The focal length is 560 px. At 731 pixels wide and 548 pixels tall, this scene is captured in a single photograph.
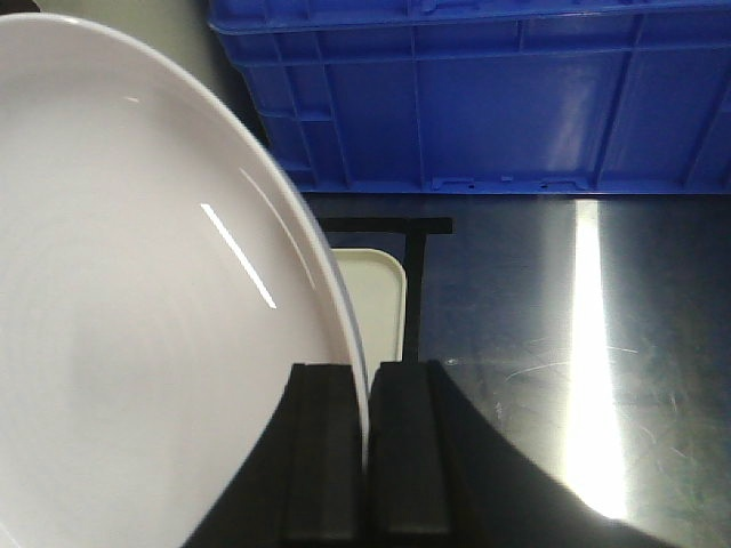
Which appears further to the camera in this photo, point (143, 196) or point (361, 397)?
point (143, 196)

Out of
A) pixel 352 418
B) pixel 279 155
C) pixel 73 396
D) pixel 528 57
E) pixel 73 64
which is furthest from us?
pixel 279 155

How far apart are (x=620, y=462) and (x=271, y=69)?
0.35m

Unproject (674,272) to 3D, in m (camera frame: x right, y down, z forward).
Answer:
(0.219, 0.012, 0.402)

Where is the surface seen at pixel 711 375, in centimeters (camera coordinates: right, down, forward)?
(21.6, 7.5, 35.6)

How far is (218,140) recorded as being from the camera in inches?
5.44

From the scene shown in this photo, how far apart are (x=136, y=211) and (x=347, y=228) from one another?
325 mm

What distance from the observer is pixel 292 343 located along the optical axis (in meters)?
0.15

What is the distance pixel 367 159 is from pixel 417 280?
0.367 feet

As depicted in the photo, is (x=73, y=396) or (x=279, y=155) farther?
(x=279, y=155)

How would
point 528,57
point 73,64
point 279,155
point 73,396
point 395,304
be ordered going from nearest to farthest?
point 73,64, point 73,396, point 528,57, point 395,304, point 279,155

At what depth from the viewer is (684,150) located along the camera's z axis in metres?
0.40

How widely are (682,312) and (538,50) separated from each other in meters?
0.20

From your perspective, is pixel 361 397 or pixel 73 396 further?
pixel 73 396

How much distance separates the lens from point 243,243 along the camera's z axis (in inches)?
5.86

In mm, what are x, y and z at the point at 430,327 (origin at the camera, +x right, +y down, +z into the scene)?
(47, 52, 408)

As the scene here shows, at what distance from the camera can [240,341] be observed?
155 mm

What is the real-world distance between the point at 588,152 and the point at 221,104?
35.8cm

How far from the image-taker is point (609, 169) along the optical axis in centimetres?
42.9

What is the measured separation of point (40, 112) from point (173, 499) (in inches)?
4.53

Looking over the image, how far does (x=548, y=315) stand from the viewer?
398 mm

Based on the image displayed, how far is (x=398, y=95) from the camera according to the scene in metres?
0.41

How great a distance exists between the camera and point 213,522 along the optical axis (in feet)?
0.23
